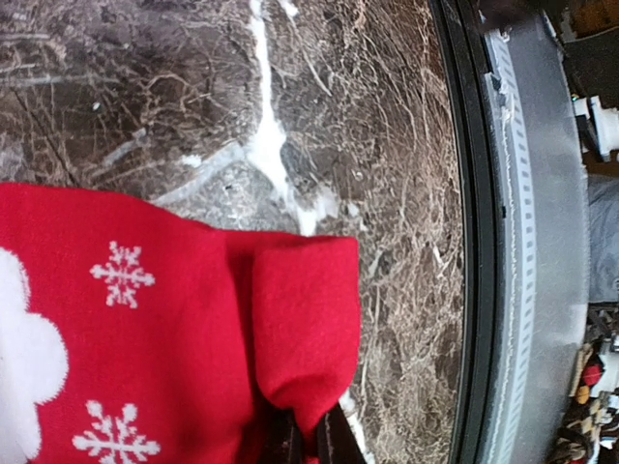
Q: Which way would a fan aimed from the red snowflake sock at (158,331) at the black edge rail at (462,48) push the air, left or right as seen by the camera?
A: right
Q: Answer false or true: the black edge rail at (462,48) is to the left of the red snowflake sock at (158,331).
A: false
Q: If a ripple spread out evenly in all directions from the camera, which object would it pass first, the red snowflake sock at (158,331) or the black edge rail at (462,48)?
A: the red snowflake sock
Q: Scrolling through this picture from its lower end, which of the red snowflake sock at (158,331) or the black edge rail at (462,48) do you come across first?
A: the red snowflake sock
